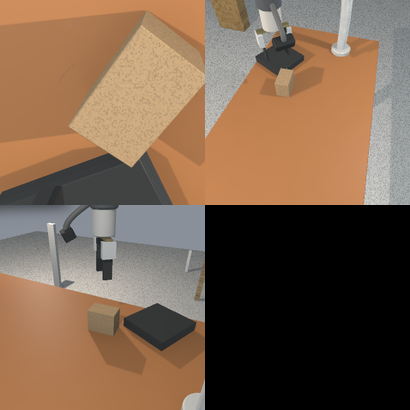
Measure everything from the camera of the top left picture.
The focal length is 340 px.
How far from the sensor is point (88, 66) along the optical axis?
285mm

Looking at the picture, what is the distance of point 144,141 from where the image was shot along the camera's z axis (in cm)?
22.4

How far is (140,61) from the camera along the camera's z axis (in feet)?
0.670

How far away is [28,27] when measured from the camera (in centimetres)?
28.1

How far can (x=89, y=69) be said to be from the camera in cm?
28.6

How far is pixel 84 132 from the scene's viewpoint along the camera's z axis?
0.229 meters
